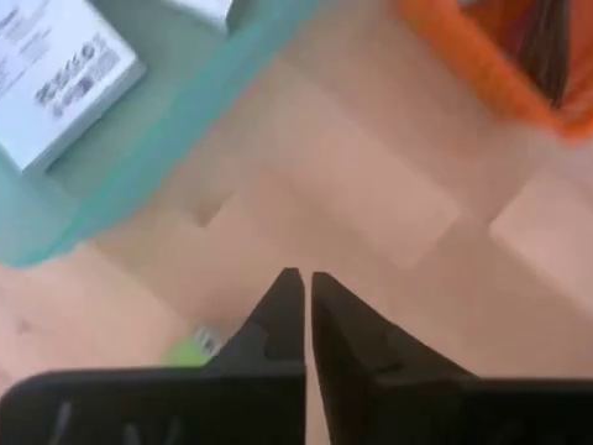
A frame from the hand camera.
Relative to the camera, the surface at [73, 399] sits at a depth of 3 centimetres.
The image puts the surface at [113, 365] at a depth of 23 centimetres.
The estimated depth of the surface at [78, 113] from the camera is 20 centimetres.
A straight line from the surface at [73, 399] to the surface at [407, 103] would be 21 centimetres long.
